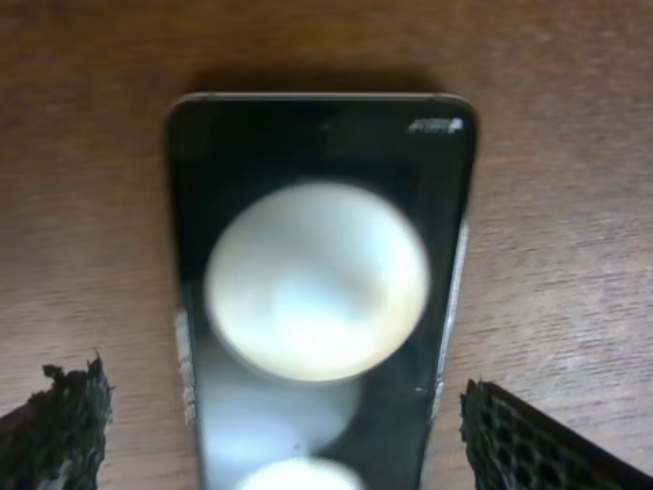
The gripper's vertical error to the phone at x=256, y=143, expressed in its own frame, is 0.048 m up.
The axial distance from the jaws to the phone is 0.032 m.
